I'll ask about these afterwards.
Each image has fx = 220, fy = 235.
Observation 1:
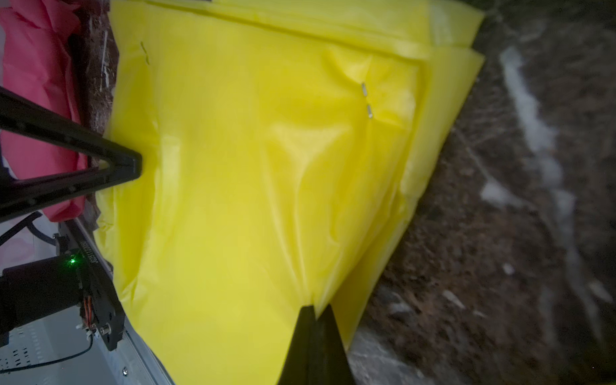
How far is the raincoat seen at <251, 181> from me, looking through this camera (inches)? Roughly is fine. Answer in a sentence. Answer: From the lens, the raincoat seen at <251, 181> is about 4 in away.
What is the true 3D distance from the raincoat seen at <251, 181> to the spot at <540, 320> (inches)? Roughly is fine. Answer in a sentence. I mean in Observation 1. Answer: The real-world distance between the raincoat seen at <251, 181> and the spot at <540, 320> is approximately 5 in.
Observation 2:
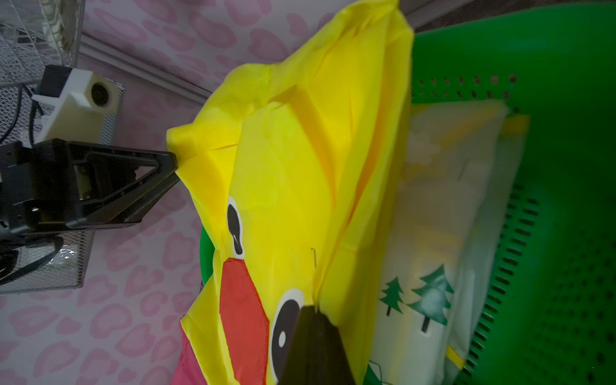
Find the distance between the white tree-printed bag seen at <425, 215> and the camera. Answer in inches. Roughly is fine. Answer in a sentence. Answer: The estimated depth of the white tree-printed bag seen at <425, 215> from the camera is 5 in.
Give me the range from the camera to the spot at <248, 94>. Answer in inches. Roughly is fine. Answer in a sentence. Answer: Looking through the camera, the spot at <248, 94> is about 7 in away.
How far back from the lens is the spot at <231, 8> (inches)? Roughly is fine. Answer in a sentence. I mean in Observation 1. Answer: From where the picture was taken, the spot at <231, 8> is about 4 in away.
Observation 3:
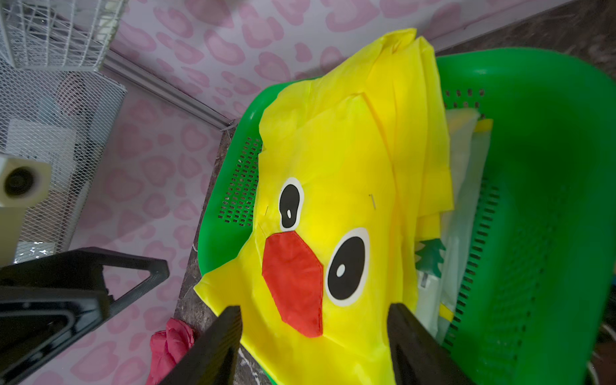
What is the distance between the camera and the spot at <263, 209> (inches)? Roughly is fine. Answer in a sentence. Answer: The spot at <263, 209> appears at a camera distance of 12 in.
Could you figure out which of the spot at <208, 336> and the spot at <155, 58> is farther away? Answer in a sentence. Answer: Comparing the spot at <155, 58> and the spot at <208, 336>, the more distant object is the spot at <155, 58>.
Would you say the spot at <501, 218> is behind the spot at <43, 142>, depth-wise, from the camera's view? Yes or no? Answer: No.
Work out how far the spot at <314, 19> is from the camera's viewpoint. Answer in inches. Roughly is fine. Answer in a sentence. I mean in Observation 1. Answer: The camera sees the spot at <314, 19> at a depth of 3 in.
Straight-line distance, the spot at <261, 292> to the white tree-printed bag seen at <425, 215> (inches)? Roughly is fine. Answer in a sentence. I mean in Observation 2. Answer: From the spot at <261, 292> to the white tree-printed bag seen at <425, 215> it is 5 in.
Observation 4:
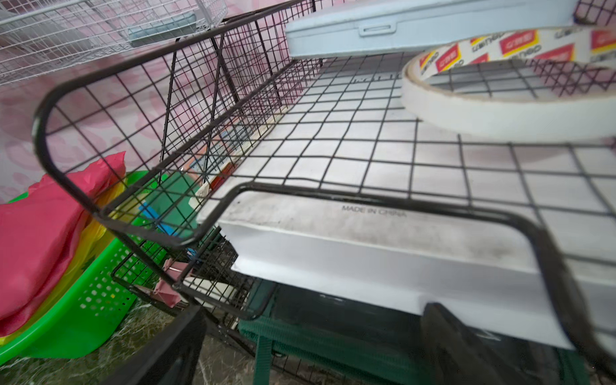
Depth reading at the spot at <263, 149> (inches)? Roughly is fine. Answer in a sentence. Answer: The distance from the camera to the spot at <263, 149> is 6 in.
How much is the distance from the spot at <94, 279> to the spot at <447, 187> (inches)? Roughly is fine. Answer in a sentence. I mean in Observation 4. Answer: Measured in 3D, the distance from the spot at <94, 279> to the spot at <447, 187> is 14 in.
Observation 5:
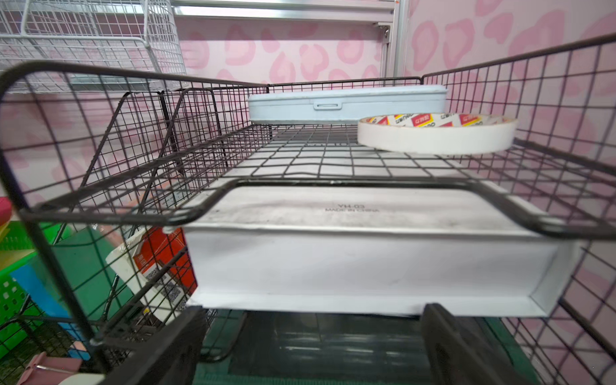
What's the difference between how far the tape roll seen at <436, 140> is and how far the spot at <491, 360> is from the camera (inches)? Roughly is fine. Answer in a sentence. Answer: The depth offset of the tape roll seen at <436, 140> relative to the spot at <491, 360> is 4 in.
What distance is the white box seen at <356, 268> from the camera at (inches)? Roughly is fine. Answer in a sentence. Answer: The distance from the camera to the white box seen at <356, 268> is 4 in.
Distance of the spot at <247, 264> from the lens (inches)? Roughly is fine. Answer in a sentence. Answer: The camera's distance to the spot at <247, 264> comes out to 4 in.
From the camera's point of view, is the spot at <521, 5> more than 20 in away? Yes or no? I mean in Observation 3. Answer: No.
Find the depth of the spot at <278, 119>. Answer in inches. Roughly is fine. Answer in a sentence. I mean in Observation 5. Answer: The camera sees the spot at <278, 119> at a depth of 11 in.
